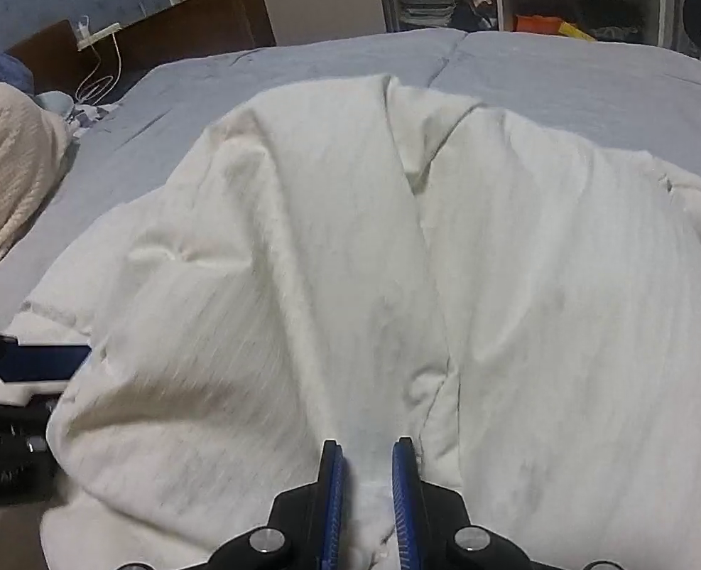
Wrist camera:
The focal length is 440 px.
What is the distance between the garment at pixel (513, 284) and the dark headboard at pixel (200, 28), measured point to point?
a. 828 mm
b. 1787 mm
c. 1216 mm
c

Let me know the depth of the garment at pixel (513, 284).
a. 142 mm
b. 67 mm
a

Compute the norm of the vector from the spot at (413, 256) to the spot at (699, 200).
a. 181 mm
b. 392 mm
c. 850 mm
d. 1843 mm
a

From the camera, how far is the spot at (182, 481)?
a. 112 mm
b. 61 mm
a

